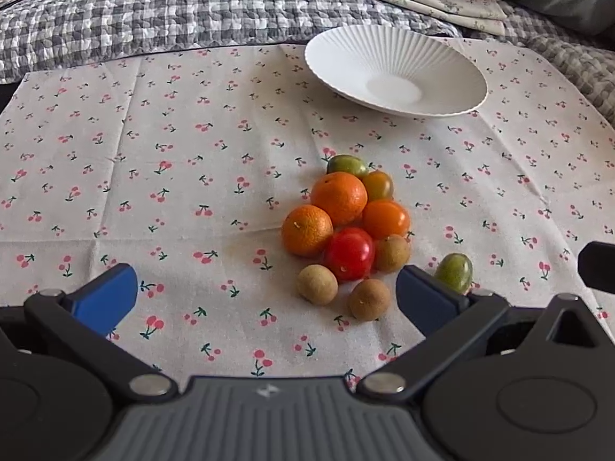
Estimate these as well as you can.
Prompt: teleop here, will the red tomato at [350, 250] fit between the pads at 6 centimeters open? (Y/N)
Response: Y.

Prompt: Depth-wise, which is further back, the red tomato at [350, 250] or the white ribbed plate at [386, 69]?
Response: The white ribbed plate.

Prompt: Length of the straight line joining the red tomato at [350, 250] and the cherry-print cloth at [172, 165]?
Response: About 18.9 centimeters.

